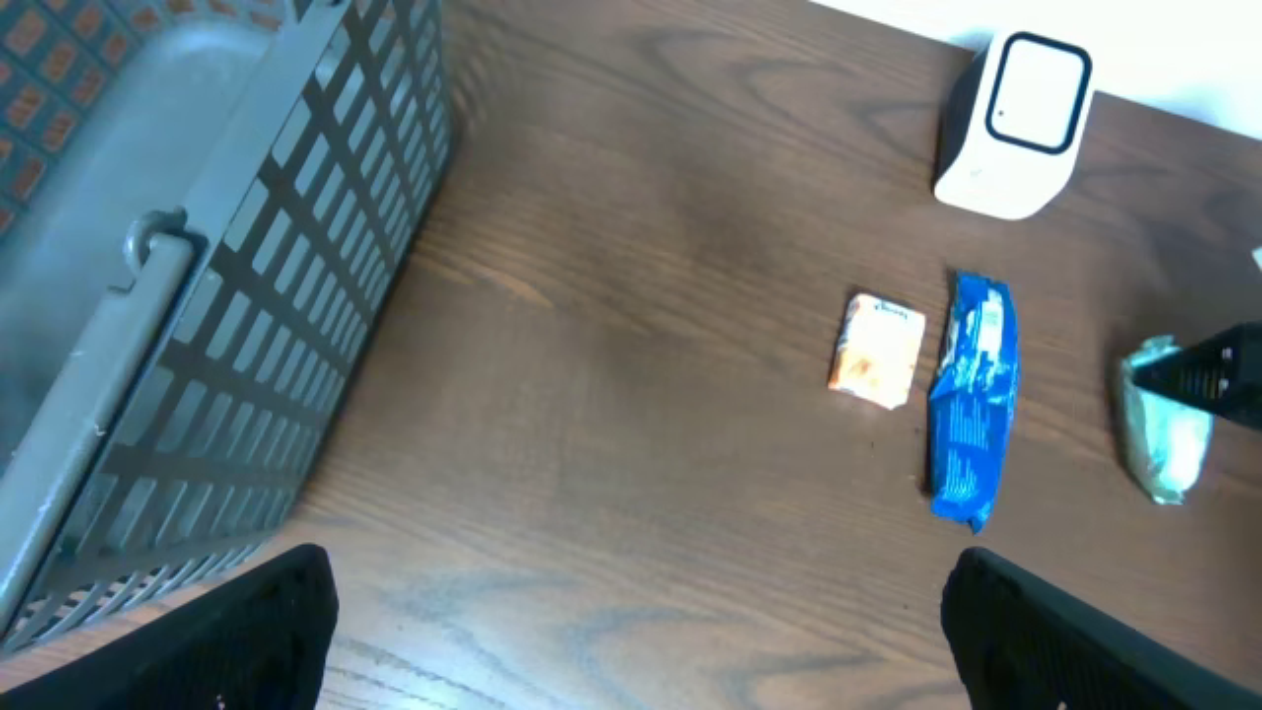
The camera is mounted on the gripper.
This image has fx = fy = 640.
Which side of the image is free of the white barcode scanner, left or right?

Left.

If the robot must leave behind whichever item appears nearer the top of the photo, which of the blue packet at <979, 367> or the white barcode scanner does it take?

The blue packet.

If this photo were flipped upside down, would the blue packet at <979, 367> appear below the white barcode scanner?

No.

